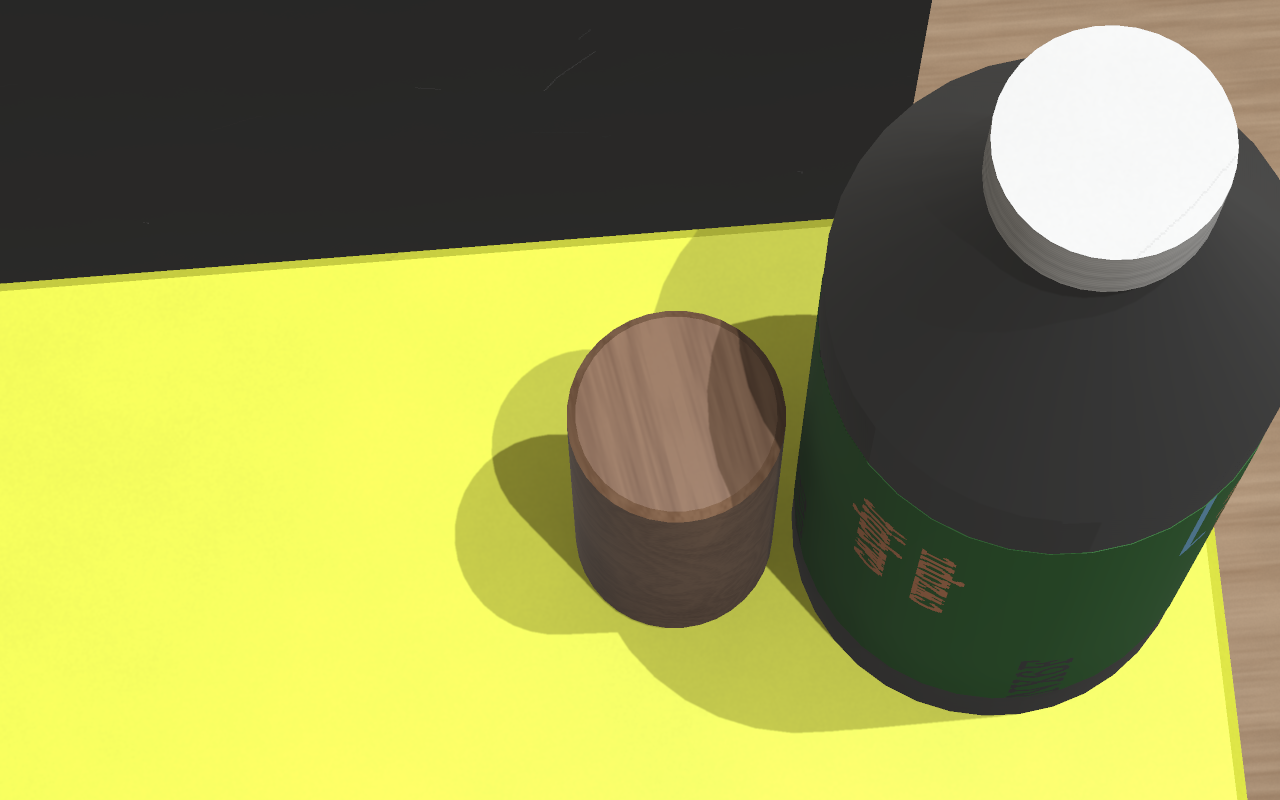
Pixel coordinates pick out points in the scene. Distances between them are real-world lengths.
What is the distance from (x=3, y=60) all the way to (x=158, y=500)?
1.709 feet

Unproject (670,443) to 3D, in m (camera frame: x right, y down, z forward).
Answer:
(0.005, 0.006, 0.601)

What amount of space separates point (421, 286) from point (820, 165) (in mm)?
648

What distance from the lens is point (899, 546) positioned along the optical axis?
0.582 m

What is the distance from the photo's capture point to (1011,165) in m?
0.489

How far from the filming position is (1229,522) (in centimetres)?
156.8

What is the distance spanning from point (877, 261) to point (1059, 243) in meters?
0.051

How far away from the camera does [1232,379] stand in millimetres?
529

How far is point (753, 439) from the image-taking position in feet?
1.972

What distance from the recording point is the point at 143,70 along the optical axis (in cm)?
119.1

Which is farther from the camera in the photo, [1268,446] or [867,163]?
[1268,446]

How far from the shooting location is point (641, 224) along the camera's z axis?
137.0 centimetres

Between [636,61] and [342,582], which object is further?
[636,61]

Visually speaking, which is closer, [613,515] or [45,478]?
[613,515]

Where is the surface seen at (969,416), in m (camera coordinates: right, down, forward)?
(0.043, 0.002, 0.528)

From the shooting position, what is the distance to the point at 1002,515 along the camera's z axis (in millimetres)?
541

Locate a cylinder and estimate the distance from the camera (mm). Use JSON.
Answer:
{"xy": [675, 466], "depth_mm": 600}

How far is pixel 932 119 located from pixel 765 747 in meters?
0.157
